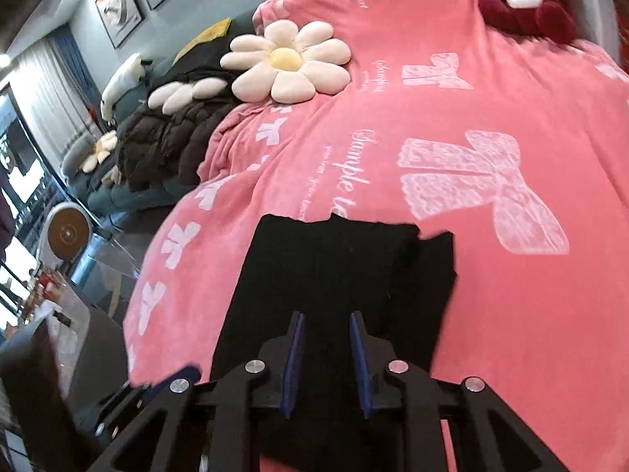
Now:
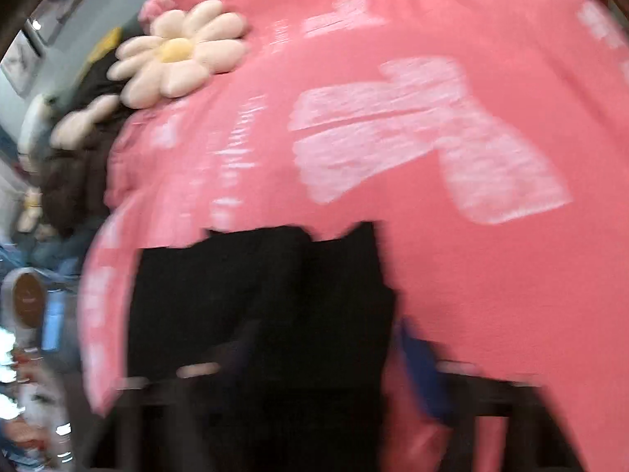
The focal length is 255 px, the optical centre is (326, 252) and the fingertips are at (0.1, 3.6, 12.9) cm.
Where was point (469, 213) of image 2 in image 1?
[503, 243]
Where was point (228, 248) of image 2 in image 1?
[352, 229]
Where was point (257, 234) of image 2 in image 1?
[377, 225]
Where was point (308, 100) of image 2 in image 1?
[411, 147]
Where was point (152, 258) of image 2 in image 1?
[276, 223]
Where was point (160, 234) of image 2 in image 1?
[278, 210]
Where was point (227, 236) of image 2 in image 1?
[349, 222]
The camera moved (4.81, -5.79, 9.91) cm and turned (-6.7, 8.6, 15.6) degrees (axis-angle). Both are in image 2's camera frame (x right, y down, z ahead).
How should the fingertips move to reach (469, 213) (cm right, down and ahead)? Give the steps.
Match in image 1: (503, 243)
Lens distortion: too large to triangulate
Depth by eye: about 15.0 cm
Right of the camera: about 9.6 cm
Down from the camera: about -2.6 cm
From the fingertips = (right, down, depth) - fingertips = (9.6, -2.6, 15.0) - (0.1, 3.6, 12.9) = (9.5, -6.2, 2.1) cm
Is that point where the fingertips would close? no
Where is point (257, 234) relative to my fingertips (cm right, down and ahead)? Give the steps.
Match in image 1: (377, 225)
Lens distortion: small
Without the rotation = (377, 225) rotated by (6.7, -8.6, -15.6) degrees = (326, 188)
Shift in x = 326 - 257 = 69 px
Pixels from centre = 326 - 326 = 0 px
Depth = (focal length * move right - pixels from centre * move ahead) / shift = (255 * 4.81 - 0 * 9.91) / 69 = (1226.55 - 0) / 69 = 1226.55 / 69 = 17.8 cm
Right of the camera: about -4.9 cm
Down from the camera: about -1.4 cm
From the fingertips = (right, down, depth) - fingertips = (-4.9, -1.4, 17.8) - (0.1, 3.6, 12.9) = (-5.0, -5.0, 4.9) cm
Is that point where the fingertips would close? no
